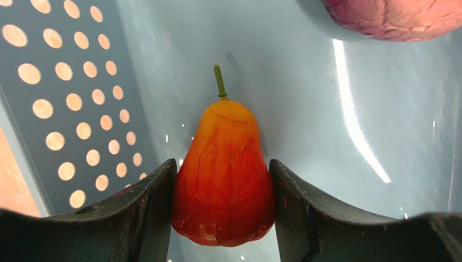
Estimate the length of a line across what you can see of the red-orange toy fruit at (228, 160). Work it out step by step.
Real span: about 7.3 cm
Endpoints: (220, 245), (235, 101)
Apparent span = sqrt((235 - 220)^2 + (245 - 101)^2) = 145 px
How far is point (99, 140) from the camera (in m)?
0.128
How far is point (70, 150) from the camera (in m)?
0.111
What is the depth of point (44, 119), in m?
0.101
